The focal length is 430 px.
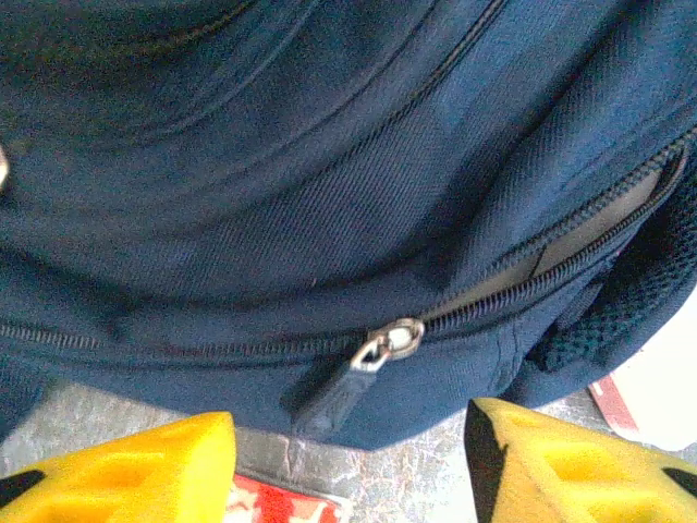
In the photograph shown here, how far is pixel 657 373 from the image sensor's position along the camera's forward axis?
233 millimetres

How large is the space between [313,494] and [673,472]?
0.174 metres

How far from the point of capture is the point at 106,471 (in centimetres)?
7.1

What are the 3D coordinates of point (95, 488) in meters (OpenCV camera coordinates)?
(-0.036, 0.033, 0.062)

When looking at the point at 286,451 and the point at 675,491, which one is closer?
the point at 675,491

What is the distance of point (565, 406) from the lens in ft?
0.748

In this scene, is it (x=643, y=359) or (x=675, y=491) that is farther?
(x=643, y=359)

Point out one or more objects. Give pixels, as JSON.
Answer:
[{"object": "bag", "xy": [328, 163]}]

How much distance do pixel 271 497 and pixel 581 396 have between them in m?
0.169

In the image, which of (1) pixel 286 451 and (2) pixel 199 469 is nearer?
(2) pixel 199 469

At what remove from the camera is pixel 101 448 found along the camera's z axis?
7.2cm

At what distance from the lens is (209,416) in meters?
0.085

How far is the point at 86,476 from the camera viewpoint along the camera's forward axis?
0.219ft

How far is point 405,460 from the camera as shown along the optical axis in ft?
0.693

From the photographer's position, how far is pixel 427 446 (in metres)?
0.214

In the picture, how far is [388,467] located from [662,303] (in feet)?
0.464

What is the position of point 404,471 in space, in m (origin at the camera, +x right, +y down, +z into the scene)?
(0.030, 0.103, 0.210)
